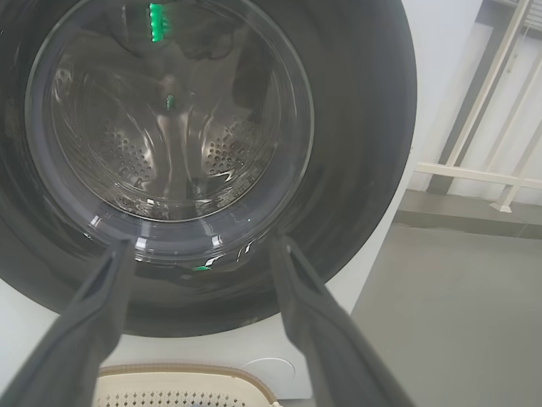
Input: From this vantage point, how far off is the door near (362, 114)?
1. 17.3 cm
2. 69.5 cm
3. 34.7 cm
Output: 3. 34.7 cm
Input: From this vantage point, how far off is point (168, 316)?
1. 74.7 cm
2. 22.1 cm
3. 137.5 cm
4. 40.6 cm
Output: 4. 40.6 cm
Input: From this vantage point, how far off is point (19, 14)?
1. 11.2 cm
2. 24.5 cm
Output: 2. 24.5 cm
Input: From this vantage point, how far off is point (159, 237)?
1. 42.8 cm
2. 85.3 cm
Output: 1. 42.8 cm
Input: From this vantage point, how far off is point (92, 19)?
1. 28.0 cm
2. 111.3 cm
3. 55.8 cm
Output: 1. 28.0 cm
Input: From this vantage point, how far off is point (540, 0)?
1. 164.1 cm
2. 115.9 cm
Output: 2. 115.9 cm
